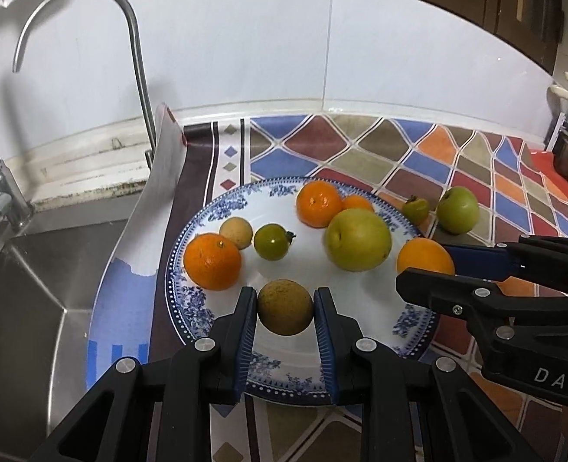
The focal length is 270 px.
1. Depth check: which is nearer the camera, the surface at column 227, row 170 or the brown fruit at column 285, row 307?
brown fruit at column 285, row 307
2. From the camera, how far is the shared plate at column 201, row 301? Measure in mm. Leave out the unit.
179
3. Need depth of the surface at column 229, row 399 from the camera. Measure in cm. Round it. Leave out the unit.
7
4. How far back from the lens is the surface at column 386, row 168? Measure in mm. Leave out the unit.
335
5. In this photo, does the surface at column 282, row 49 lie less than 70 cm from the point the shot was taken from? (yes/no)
Yes.
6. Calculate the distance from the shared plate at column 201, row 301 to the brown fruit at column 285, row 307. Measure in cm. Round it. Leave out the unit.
9
